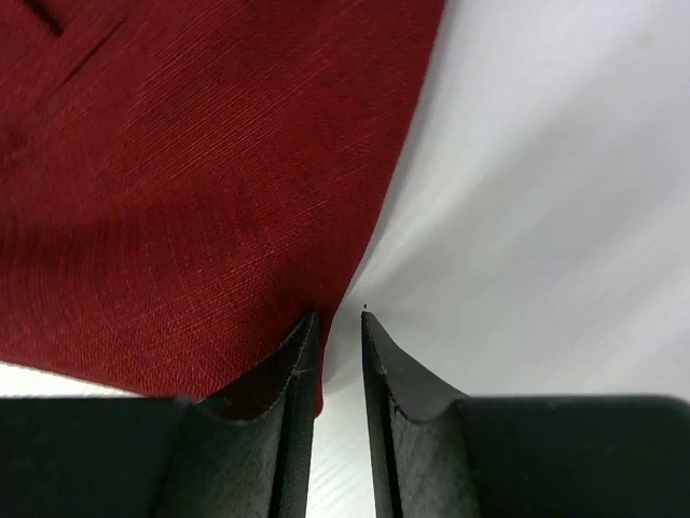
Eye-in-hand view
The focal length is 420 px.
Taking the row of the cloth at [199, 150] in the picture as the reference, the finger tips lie below it.
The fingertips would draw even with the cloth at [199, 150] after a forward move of 1.5 inches.
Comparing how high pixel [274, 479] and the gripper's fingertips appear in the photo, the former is lower.
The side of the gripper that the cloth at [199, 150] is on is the left.
